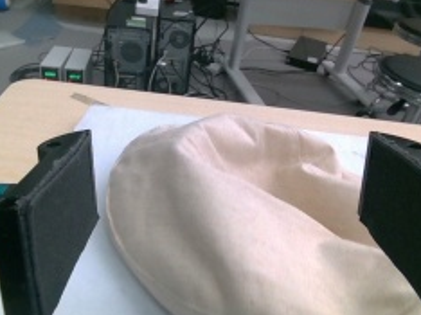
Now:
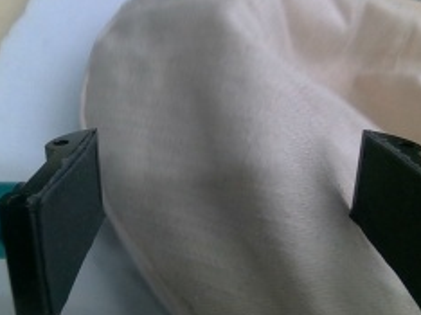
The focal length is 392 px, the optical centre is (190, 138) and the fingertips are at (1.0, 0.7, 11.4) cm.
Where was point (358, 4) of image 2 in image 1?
[259, 130]
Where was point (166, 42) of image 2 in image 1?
[149, 164]
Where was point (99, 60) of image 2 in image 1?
[115, 179]
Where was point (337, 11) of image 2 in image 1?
[247, 135]
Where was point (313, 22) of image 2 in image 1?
[232, 144]
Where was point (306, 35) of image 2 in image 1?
[229, 151]
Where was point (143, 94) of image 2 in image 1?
[140, 192]
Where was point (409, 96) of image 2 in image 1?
[303, 180]
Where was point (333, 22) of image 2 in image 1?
[245, 142]
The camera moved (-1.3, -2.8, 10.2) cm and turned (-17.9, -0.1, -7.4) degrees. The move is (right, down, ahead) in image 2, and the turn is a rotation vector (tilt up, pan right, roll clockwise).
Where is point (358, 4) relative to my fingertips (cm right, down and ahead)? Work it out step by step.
Same point in image 1: (259, 130)
Lens distortion: small
With the camera's turn undone = (259, 130) rotated by (17.9, 0.1, 7.4) degrees = (272, 13)
Shift in x = 272 − 358 = -86 px
Pixels from centre = 272 − 190 = 82 px
Depth = (focal length × move right − pixels from centre × move ahead) ÷ shift = (392 × (-1.3) − 82 × 10.2) ÷ (-86) = (-509.6 − 836.4) ÷ (-86) = -1346 ÷ (-86) = 15.7 cm
Right of the camera = (x − centre x) × depth ÷ focal length = (358 − 190) × 15.7 ÷ 392 = 6.7 cm
Down from the camera = (y − centre y) × depth ÷ focal length = (4 − 138) × 15.7 ÷ 392 = -5.4 cm
Offset = (right, down, depth) − fingertips = (6.7, -5.4, 15.7) − (1.0, 0.7, 11.4) = (5.7, -6.1, 4.3) cm
Between the fingers? no
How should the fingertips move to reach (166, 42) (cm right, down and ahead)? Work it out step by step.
Same point in image 1: (149, 164)
Lens distortion: small, but the shift is too small to rely on once the turn is undone
Depth ≈ 12.2 cm
Right of the camera = (x − centre x) × depth ÷ focal length = (166 − 190) × 12.2 ÷ 392 = -0.7 cm
Down from the camera = (y − centre y) × depth ÷ focal length = (42 − 138) × 12.2 ÷ 392 = -3.0 cm
Offset = (right, down, depth) − fingertips = (-0.7, -3.0, 12.2) − (1.0, 0.7, 11.4) = (-1.7, -3.7, 0.8) cm
Between the fingers? no
